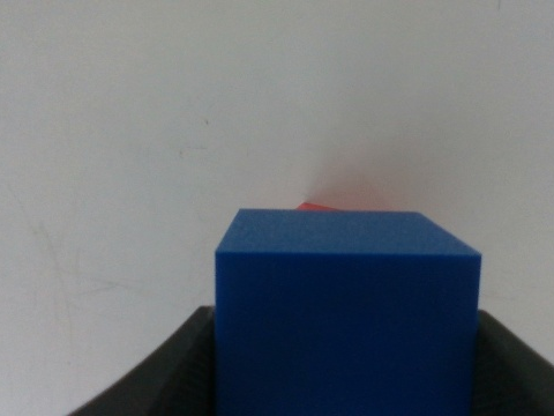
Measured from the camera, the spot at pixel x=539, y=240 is twenty-four centimetres away.
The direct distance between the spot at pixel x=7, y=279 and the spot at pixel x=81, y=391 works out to seven centimetres.
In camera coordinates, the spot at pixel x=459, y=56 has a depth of twenty-four centimetres.
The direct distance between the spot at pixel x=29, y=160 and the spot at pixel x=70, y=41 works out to six centimetres.
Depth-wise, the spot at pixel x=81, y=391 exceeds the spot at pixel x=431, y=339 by sixteen centimetres.
